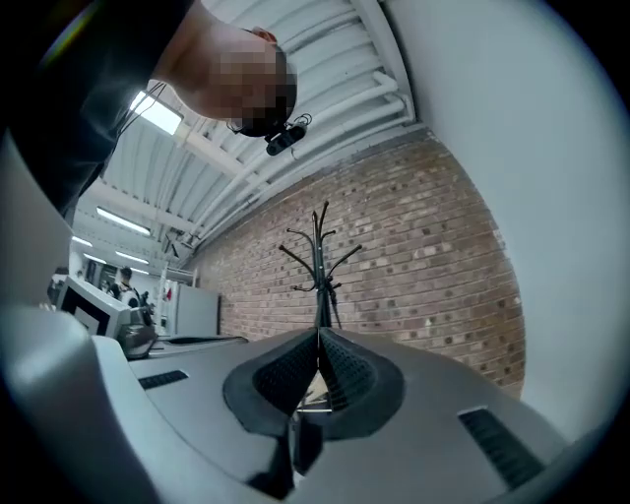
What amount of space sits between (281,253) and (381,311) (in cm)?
91.0

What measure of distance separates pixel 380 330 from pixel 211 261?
2.635 metres

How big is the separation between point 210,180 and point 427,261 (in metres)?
2.514

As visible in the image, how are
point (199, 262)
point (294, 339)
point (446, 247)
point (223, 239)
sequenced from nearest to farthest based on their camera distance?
point (294, 339)
point (446, 247)
point (223, 239)
point (199, 262)

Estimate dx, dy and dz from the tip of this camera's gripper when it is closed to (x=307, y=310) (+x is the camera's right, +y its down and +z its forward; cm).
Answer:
(-6.1, 33.8, 86.4)

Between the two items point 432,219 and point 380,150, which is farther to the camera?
point 380,150

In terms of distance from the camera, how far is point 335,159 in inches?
50.37

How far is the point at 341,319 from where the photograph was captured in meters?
0.831

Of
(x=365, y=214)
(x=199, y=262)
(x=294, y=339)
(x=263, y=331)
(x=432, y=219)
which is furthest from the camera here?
(x=199, y=262)

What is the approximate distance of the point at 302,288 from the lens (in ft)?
3.349

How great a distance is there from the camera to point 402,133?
96.0cm

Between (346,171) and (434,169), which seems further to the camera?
(346,171)

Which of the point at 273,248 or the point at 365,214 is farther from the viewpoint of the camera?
the point at 273,248

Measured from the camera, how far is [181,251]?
9.026 feet

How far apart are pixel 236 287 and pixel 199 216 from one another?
1.883 metres

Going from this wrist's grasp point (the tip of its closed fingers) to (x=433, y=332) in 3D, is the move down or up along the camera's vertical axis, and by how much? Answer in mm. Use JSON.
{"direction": "down", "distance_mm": 329}

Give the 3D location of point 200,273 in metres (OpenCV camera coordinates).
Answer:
(-2.274, 0.388, 2.429)

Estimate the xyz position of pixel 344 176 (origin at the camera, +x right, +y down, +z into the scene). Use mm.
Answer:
(221, -639, 1148)

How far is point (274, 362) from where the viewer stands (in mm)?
63

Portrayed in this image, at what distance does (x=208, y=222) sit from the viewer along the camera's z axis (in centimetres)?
202.2

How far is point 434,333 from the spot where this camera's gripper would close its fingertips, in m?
0.796

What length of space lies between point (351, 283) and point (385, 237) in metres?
0.336

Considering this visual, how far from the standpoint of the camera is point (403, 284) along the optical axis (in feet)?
2.322

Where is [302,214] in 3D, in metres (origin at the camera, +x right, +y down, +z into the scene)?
(-0.131, -0.344, 1.275)

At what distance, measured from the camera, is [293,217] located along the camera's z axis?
1.326 metres

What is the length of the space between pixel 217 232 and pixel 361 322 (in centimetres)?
269.6

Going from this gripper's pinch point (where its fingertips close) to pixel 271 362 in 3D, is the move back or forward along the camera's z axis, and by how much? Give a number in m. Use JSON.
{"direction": "back", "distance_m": 0.045}
